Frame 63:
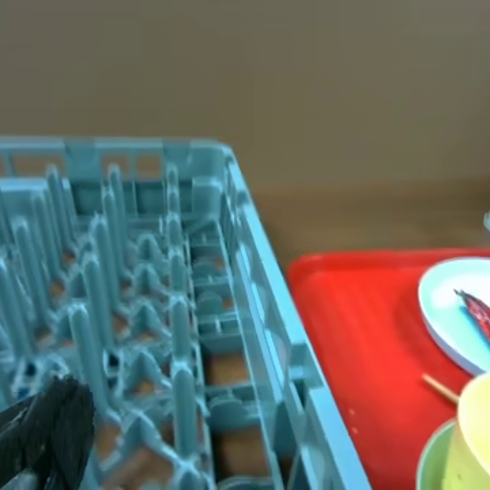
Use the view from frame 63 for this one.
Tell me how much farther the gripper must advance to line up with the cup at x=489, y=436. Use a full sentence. The approach-axis offset between the TCP and the cup at x=489, y=436 is 7.9 cm.
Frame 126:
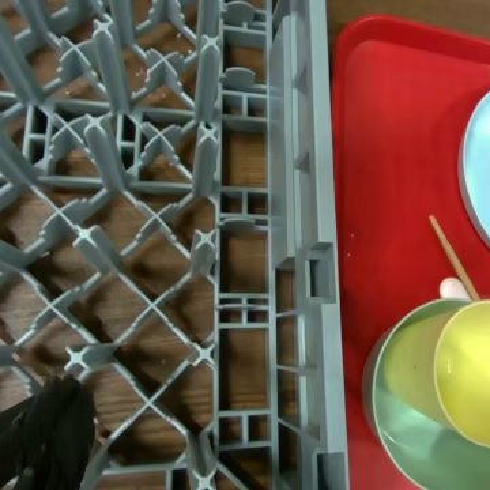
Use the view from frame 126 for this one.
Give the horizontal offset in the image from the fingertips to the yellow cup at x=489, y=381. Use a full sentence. The horizontal offset in the image from the tool tip to the yellow cup at x=489, y=381 is 10.5 cm right.
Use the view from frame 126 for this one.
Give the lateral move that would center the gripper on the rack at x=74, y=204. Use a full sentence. The off-center distance of the rack at x=74, y=204 from the gripper centerline is 13.1 cm left.
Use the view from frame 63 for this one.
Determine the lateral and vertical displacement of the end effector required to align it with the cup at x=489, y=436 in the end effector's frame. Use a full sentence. To face the cup at x=489, y=436 head-on, the hand should translate 8.9 cm right and 10.2 cm down.
